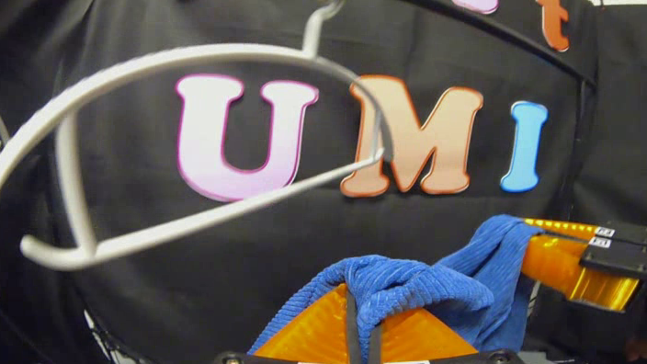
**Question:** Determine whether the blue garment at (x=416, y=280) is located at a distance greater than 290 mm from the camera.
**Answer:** No

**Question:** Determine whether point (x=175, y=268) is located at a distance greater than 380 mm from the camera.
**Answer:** Yes

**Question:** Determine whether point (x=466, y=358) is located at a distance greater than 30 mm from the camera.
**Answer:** Yes

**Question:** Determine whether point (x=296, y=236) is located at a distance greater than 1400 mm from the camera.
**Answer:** No

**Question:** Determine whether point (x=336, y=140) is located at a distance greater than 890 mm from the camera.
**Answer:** No

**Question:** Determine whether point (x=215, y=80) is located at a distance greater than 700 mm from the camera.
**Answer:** No

